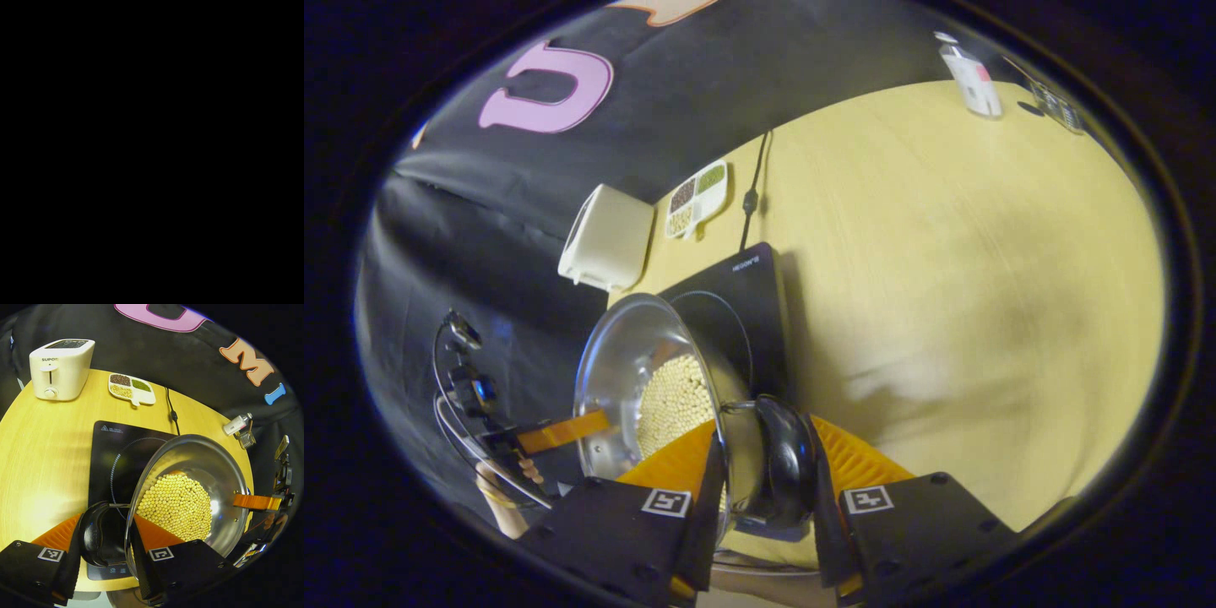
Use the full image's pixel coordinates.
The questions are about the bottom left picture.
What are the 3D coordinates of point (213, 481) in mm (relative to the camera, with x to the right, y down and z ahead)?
(139, 60, 270)

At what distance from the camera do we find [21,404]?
0.625 ft

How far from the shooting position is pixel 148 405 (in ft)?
1.309

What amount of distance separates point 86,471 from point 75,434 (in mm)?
96

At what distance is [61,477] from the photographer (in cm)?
19.6

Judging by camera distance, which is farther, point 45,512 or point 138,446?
point 138,446

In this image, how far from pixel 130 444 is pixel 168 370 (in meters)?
0.403

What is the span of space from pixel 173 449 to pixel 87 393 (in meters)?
0.291

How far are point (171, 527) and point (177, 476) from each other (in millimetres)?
103

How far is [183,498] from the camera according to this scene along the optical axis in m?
0.236

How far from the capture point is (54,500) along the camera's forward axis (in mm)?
171

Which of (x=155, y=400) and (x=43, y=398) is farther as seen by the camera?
(x=155, y=400)

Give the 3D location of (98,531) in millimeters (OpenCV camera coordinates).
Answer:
(-43, 78, 97)

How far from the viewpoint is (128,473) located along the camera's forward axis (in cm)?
22.8

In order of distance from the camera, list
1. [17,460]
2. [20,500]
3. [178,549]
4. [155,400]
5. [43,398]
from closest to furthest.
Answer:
[178,549] < [20,500] < [17,460] < [43,398] < [155,400]

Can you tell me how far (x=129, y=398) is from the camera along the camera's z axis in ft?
1.159

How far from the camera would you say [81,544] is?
0.080 meters
